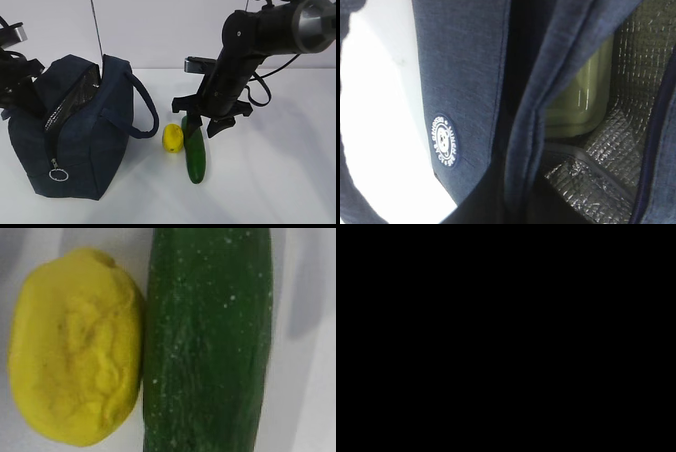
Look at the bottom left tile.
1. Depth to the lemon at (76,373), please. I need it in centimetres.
Roughly 14.2 cm
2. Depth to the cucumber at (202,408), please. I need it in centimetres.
Roughly 14.0 cm
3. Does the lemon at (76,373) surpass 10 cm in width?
Nope
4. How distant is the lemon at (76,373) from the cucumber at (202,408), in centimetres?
Roughly 4.2 cm
